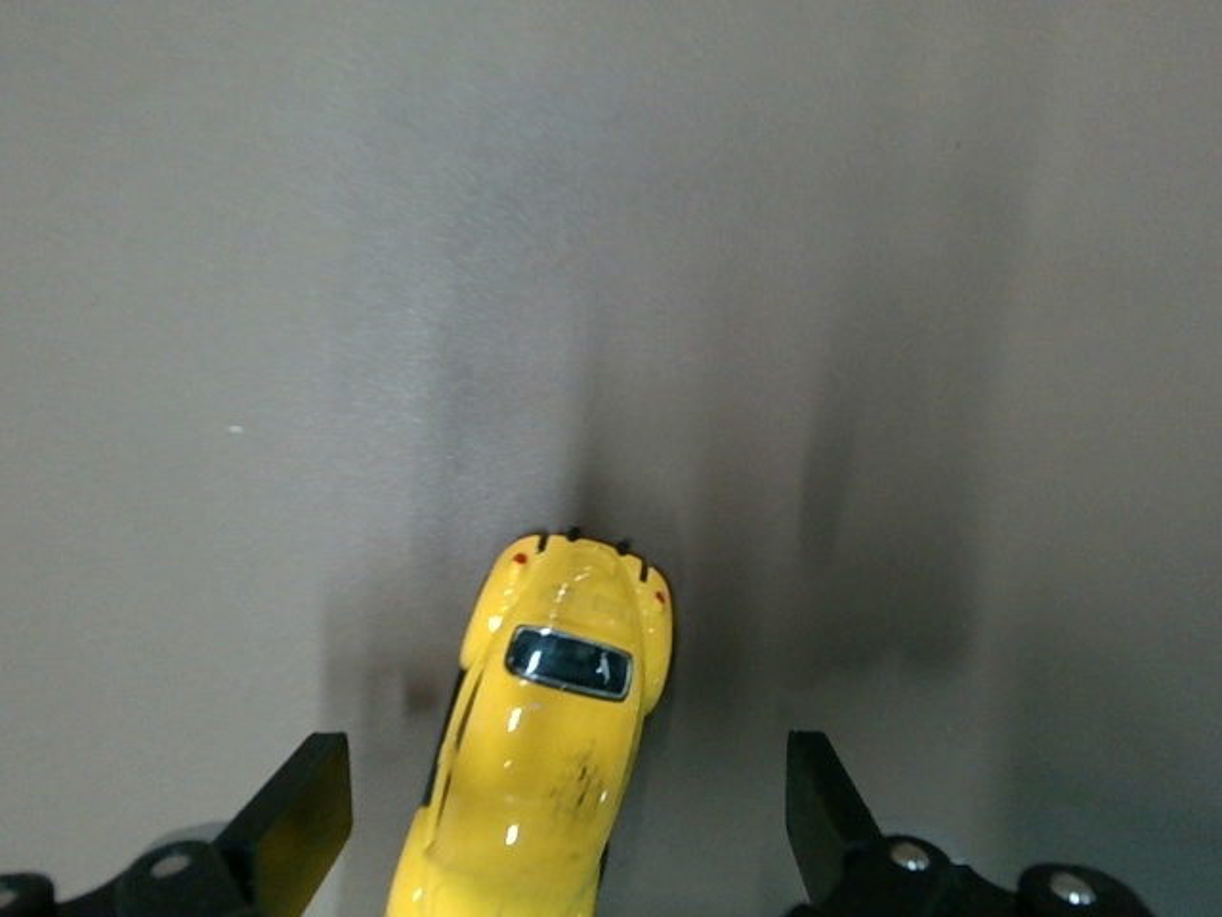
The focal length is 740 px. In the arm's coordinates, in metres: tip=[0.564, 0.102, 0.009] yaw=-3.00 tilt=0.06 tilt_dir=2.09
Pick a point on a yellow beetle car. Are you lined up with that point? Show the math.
Yellow beetle car: at (543, 755)
Going straight down, the gripper lands at: (570, 746)
Gap right in the image ≈ -0.004 m
Gap up in the image ≈ 0.012 m
Image right, in the arm's axes = (cos(yaw), sin(yaw)) = (cos(-3.00), sin(-3.00)) = (-0.990, -0.141)
Image up, in the arm's axes = (-sin(yaw), cos(yaw)) = (0.141, -0.990)
Move = gap right × image right + gap up × image up = -0.004 × (-0.990, -0.141) + 0.012 × (0.141, -0.990) = (0.006, -0.011) m
New position = tip + move = (0.564, 0.102) + (0.006, -0.011) = (0.570, 0.091) m
Length of the move = √(0.006² + (-0.011)²) = 0.013 m
Lined up (within 0.02 m)? 0.013 < 0.02, so yes
